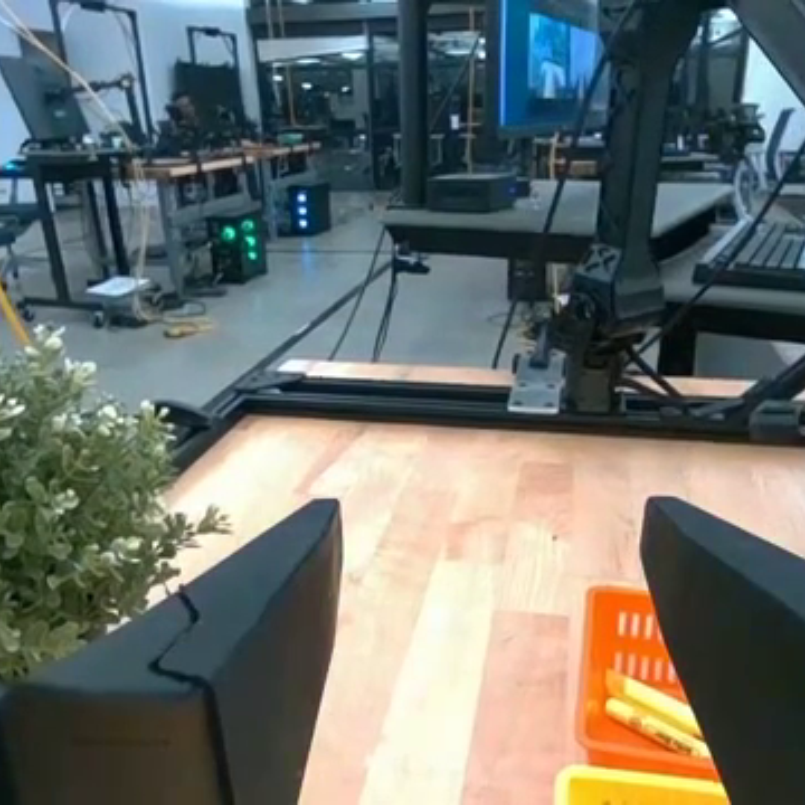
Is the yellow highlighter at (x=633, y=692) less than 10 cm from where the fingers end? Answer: nope
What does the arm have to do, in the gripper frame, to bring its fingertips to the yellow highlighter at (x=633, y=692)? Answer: 9.4 cm right; 21.2 cm down; 20.7 cm forward
